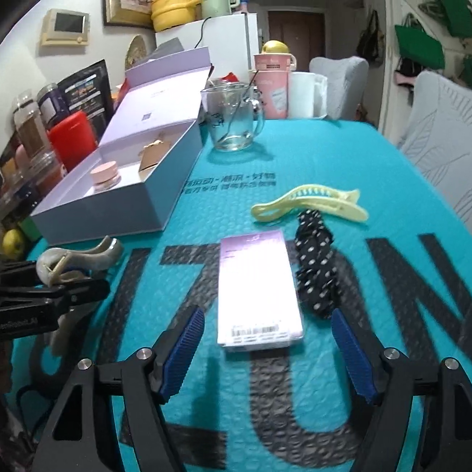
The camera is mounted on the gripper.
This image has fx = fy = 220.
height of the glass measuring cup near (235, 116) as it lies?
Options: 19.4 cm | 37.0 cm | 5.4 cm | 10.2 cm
10.2 cm
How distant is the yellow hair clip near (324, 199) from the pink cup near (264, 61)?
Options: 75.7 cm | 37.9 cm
37.9 cm
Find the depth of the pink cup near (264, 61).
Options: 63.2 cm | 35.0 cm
35.0 cm
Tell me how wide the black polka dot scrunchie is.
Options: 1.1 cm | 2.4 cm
2.4 cm
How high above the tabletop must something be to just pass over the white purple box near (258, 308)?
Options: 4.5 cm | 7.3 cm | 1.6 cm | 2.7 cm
1.6 cm
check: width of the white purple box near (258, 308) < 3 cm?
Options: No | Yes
No
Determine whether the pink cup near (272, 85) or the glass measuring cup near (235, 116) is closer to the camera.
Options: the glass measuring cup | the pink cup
the glass measuring cup
